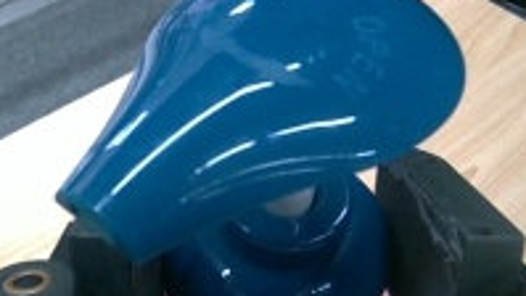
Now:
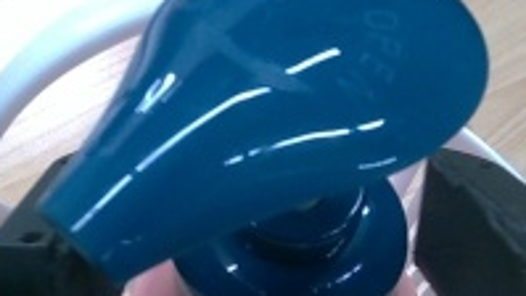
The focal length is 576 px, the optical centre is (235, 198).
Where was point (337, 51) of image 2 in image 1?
moved
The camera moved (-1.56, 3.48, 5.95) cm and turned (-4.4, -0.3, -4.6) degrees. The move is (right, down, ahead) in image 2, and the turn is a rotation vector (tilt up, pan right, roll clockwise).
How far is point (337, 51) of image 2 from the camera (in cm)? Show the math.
Match in image 1: it moved, so can't triangulate
Estimated depth ≈ 4.8 cm
